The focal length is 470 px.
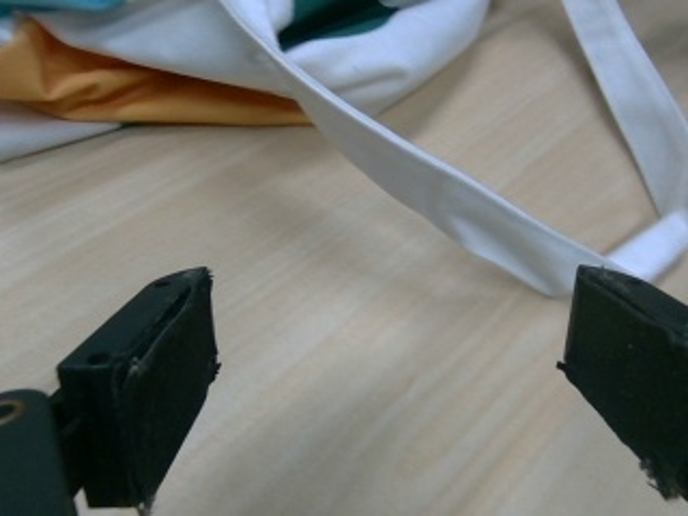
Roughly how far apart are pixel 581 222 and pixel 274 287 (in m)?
0.131

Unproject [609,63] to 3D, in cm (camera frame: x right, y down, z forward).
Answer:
(14.2, -10.4, 24.5)

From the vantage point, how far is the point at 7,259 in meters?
0.154

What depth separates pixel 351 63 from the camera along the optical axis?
17.8 centimetres

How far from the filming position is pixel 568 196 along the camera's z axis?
202mm

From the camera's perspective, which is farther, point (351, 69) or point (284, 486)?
point (351, 69)

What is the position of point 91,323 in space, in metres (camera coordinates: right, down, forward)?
(-0.077, 0.020, 0.144)

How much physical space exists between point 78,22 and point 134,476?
0.171m

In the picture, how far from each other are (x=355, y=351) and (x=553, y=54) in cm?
23.4

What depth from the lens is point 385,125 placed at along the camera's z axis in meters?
0.215

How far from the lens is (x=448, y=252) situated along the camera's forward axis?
0.576 ft

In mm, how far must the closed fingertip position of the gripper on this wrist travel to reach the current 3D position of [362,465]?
52

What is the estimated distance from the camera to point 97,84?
0.590 feet

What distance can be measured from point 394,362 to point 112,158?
134 millimetres

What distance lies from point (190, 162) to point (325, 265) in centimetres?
7.2

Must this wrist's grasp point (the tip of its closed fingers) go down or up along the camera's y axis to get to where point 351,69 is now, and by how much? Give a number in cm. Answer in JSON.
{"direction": "up", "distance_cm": 8.0}

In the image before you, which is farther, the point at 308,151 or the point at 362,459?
the point at 308,151

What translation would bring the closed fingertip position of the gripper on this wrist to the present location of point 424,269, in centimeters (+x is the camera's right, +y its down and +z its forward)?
(1.7, -0.3, 5.6)

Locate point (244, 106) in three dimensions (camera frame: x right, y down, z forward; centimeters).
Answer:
(-4.2, -6.4, 19.8)

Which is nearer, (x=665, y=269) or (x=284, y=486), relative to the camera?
(x=284, y=486)

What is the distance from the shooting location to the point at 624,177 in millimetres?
216

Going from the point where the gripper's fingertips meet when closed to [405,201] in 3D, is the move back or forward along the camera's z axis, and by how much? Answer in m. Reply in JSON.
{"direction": "forward", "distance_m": 0.050}

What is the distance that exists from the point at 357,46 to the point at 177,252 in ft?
0.338

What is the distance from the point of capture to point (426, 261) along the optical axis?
0.172 m

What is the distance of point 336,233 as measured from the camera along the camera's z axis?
6.88 inches
